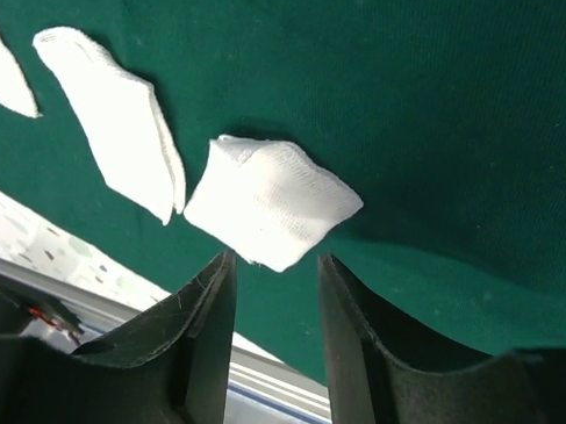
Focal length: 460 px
> need distance point 255,60 to point 339,7
Report lengths in meters. Return JSON.
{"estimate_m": 0.028}
> What's the range from the camera to point 339,7 in meters? Return JSON.
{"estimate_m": 0.093}
> Is point 54,199 further away from the camera than point 255,60? Return JSON.
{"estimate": true}
> What is the distance between point 54,199 and point 339,84, measured point to point in meters? Return JSON.
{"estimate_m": 0.205}
> What is the direct line distance between point 343,371 and point 129,136 in meters? Return JSON.
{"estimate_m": 0.111}
> ok so point 343,371 and point 256,107, which one is further away from the camera in this shot
Return JSON.
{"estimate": "point 256,107"}
